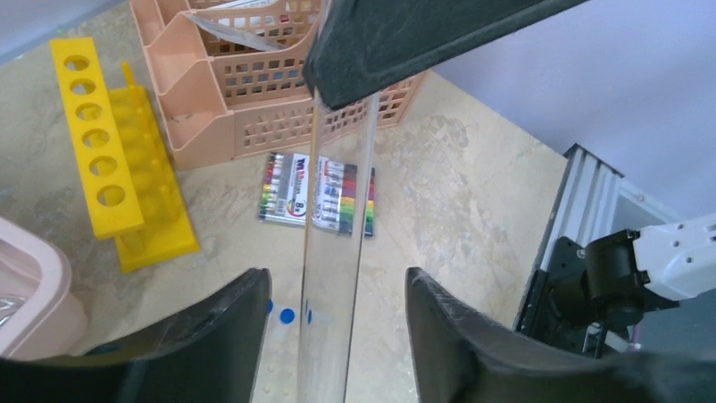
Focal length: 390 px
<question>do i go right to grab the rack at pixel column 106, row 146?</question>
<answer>no</answer>
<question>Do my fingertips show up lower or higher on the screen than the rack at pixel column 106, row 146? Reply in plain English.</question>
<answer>In the picture, the fingertips appear lower than the rack at pixel column 106, row 146.</answer>
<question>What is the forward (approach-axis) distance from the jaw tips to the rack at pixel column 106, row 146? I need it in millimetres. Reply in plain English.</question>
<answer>About 202 millimetres.</answer>
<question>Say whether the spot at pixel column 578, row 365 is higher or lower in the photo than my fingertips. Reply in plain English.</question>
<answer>The spot at pixel column 578, row 365 is lower in the photo.</answer>
